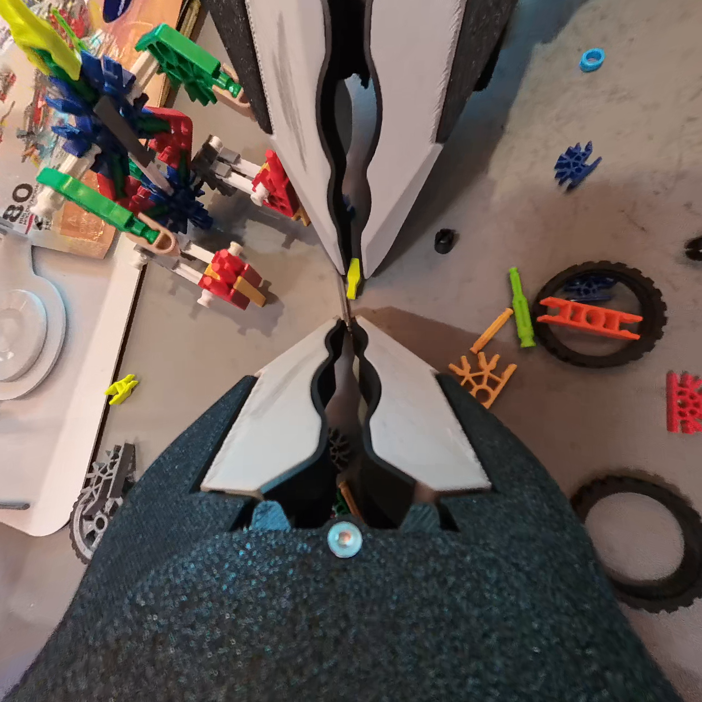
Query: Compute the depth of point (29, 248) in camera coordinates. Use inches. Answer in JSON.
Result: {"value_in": 8.1}
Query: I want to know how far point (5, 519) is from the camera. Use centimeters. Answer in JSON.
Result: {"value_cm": 18.2}
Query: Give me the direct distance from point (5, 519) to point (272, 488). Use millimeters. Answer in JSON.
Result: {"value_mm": 241}
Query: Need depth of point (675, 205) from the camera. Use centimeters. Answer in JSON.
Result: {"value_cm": 12.7}
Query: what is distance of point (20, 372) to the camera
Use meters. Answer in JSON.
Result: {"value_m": 0.187}
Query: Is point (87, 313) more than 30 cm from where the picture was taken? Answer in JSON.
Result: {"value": false}
